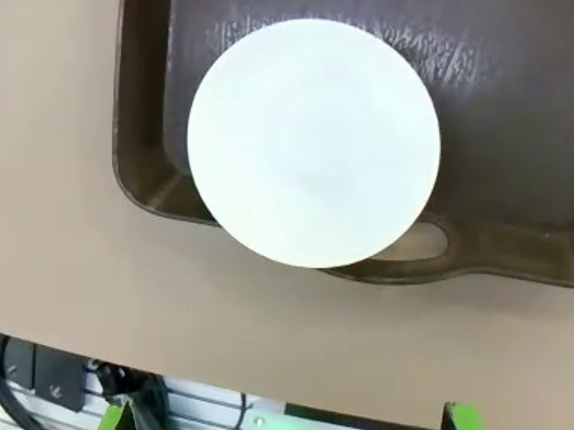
Camera distance of the bowl near <314, 143>? A rough figure will do.
Answer:
24 centimeters
distance from camera to the spot at <31, 259>? A rough figure will do.
Answer:
36 centimeters
Where along the depth axis is the spot at <467, 37>, counting from the camera? A rough figure will do.
Answer:
26 centimeters
What's farther from the viewpoint: the spot at <46, 312> or the spot at <329, 249>?
Answer:
the spot at <46, 312>
